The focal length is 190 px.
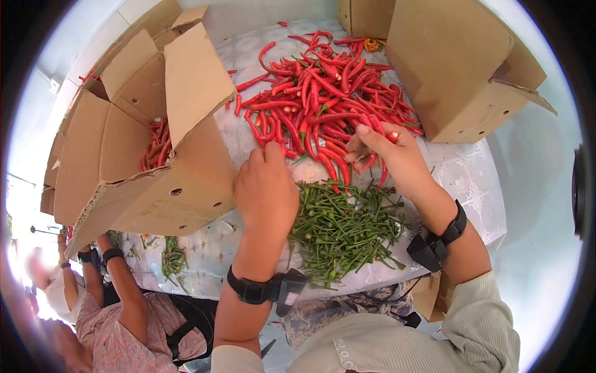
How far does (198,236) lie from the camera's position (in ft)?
1.009

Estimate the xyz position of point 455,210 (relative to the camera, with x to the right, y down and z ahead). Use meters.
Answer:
(0.208, 0.023, 0.187)

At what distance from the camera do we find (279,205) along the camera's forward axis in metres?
0.233

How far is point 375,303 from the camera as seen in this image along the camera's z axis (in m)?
0.363

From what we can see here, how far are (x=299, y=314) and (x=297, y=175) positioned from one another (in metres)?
0.346

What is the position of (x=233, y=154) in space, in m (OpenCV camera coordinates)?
(-0.116, -0.068, 0.329)

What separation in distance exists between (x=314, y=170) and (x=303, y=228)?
0.094 meters

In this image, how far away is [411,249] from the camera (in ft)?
0.719

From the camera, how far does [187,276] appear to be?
29.6cm

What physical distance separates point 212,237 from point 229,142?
0.177 m

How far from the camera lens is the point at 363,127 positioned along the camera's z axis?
8.30 inches

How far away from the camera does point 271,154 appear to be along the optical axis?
0.240 metres

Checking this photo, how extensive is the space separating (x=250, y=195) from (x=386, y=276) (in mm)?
239

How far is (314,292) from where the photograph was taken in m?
0.265

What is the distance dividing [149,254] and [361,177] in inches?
18.26

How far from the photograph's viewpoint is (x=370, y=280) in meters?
0.257

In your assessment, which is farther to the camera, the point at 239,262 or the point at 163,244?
the point at 163,244

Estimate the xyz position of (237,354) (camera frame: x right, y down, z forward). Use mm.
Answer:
(-91, 245, 199)

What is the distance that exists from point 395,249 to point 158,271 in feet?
1.515
